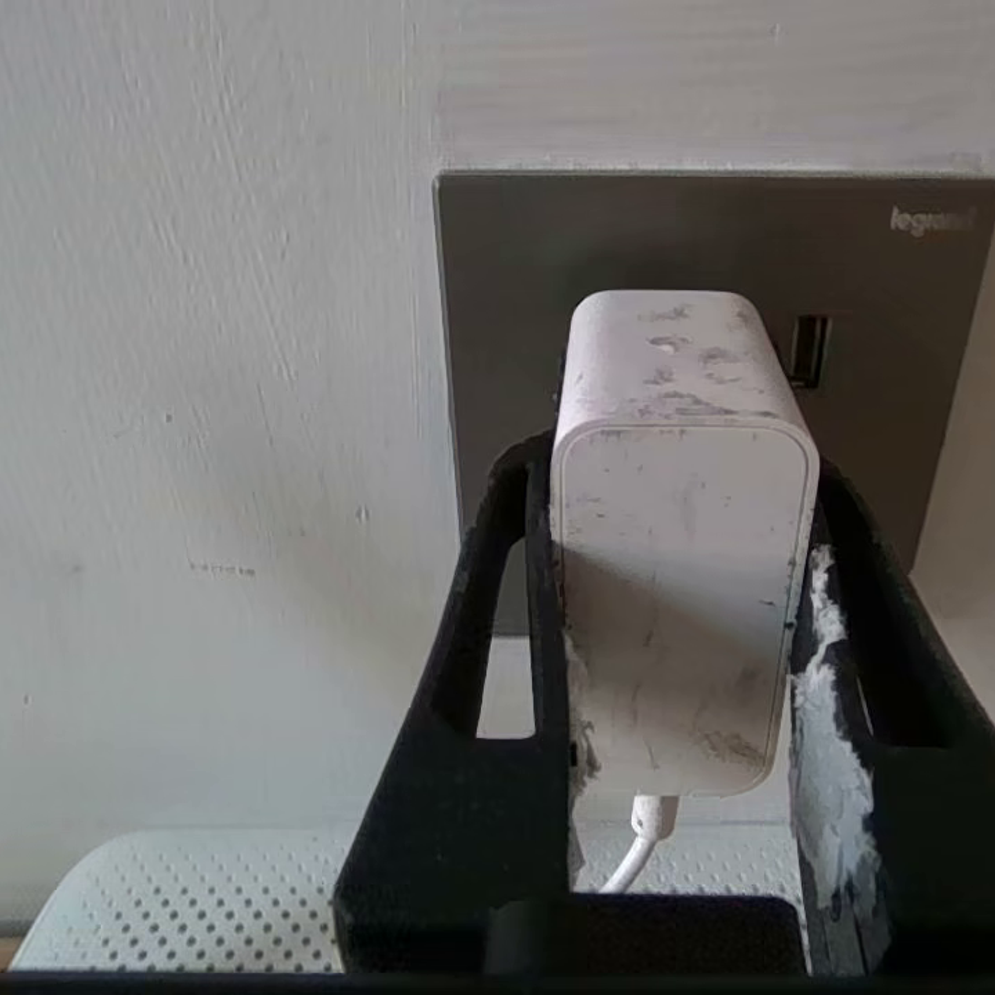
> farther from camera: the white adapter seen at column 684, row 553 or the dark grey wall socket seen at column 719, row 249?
That's the dark grey wall socket.
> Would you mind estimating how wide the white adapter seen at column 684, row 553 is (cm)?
Roughly 2.7 cm.
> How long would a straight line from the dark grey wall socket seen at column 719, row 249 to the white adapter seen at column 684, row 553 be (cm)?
Somewhere around 6.2 cm.
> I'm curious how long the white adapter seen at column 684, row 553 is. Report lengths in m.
Somewhere around 0.064 m.
